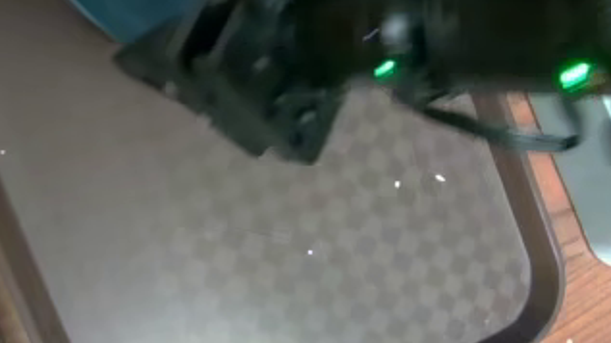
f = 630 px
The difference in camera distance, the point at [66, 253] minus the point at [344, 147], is -2.0 in.
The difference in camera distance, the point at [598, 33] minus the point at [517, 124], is -10.4 in.
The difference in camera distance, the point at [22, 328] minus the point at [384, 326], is -2.2 in.
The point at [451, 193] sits 15.3 in from the camera.
